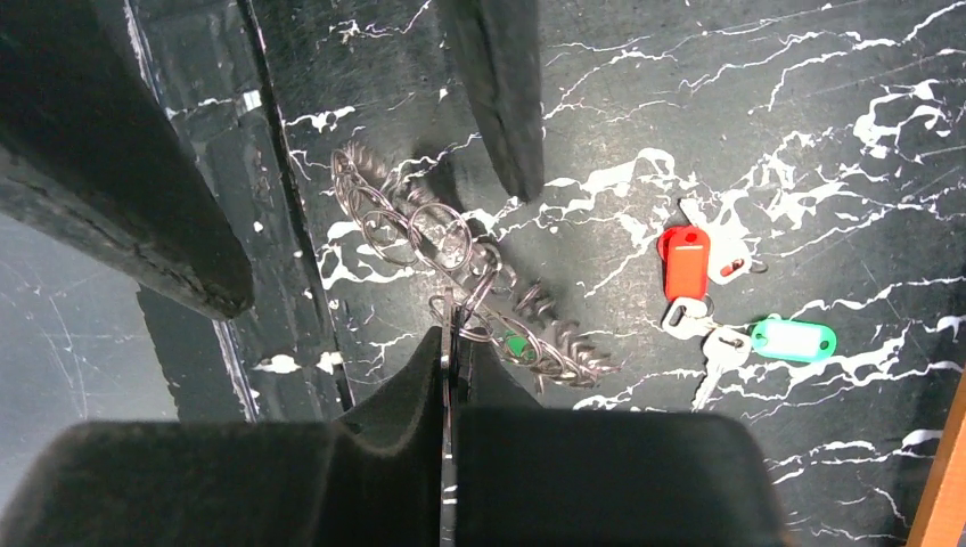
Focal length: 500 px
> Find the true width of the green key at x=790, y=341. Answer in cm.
About 2.3 cm across.
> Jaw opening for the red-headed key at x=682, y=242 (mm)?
About 22 mm across.
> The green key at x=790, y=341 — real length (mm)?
49 mm end to end.
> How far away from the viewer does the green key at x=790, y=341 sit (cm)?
Depth: 27.8 cm.
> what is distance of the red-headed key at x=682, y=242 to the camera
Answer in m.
The red-headed key at x=682, y=242 sits about 0.267 m away.
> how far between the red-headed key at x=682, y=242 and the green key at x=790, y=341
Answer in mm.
Best guess: 86 mm.
